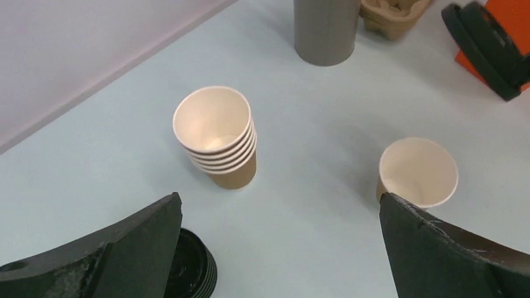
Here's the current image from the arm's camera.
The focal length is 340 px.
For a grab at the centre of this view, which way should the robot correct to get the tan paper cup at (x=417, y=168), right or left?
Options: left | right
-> right
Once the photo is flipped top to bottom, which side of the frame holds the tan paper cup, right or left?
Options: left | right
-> right
